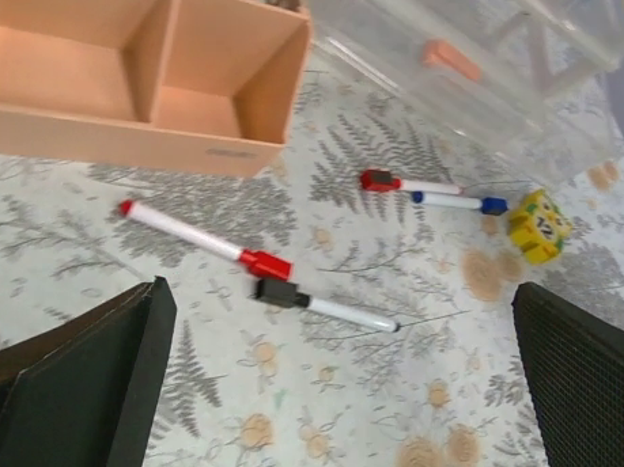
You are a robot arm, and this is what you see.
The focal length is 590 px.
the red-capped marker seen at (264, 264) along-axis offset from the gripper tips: 120 mm.
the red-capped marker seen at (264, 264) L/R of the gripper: Left.
